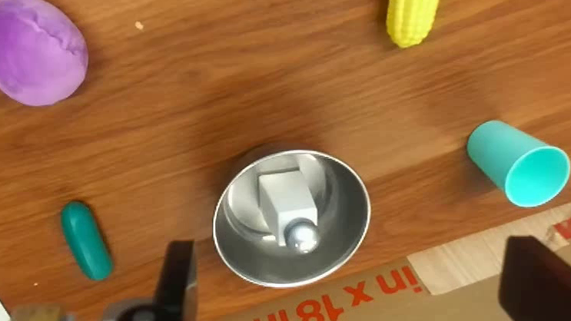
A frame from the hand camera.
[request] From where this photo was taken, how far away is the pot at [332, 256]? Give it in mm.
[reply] 464 mm or so.
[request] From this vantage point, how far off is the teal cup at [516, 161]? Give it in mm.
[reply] Close to 406 mm.
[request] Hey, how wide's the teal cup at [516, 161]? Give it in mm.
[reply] It's about 46 mm across.
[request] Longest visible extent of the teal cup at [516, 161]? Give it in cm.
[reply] Roughly 7.8 cm.
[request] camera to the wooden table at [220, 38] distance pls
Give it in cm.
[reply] Maybe 39.6 cm.
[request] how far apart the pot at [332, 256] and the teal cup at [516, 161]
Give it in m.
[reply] About 0.156 m apart.
